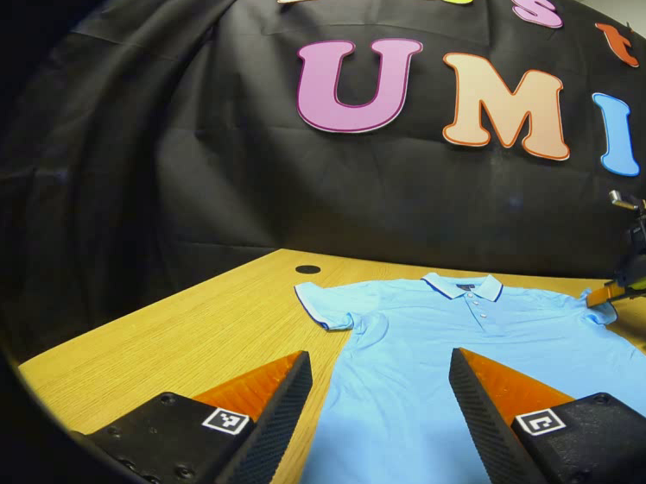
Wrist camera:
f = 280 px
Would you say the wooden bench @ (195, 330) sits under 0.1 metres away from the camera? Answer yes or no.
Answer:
no
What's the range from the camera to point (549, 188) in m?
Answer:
It's 0.478 metres away.
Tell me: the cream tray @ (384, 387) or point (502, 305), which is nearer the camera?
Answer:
This photo doesn't show any cream tray.
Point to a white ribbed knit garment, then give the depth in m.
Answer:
This image doesn't seem to have a white ribbed knit garment in it.
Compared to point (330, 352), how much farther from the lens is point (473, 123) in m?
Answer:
Close to 0.213 metres.
